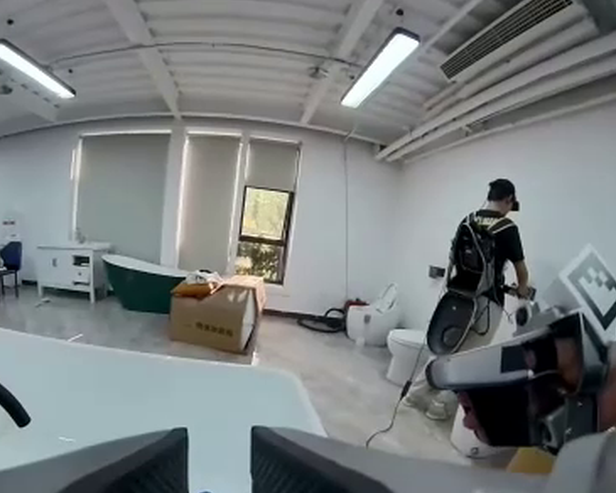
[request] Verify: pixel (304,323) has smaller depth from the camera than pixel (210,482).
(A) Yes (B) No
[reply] B
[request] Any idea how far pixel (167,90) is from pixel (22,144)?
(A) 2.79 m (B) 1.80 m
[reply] A
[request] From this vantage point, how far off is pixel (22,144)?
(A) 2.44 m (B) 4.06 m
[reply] A
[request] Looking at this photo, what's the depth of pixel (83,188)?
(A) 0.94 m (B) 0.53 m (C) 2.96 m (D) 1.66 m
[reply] C
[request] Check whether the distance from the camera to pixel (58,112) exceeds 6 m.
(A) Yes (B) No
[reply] B
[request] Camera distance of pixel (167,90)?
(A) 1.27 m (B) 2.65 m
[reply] B
